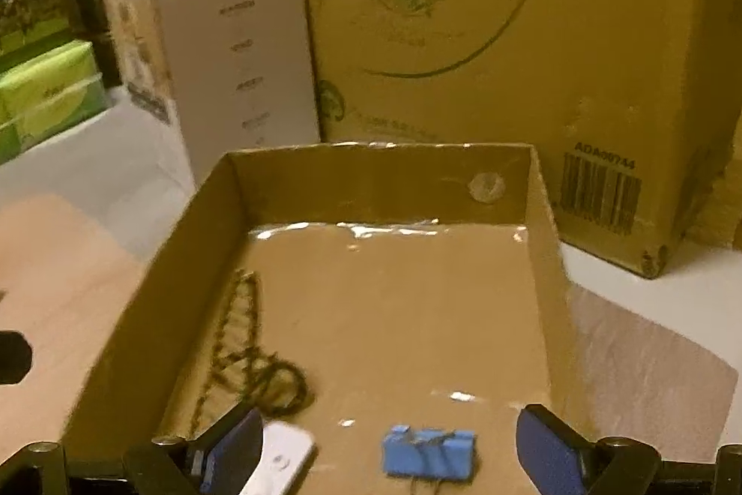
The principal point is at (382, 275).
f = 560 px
1. What is the position of the blue binder clip expressed in the camera frame? Axes: x right, y down, z forward. Answer in meters.
(0.019, 0.079, 0.244)
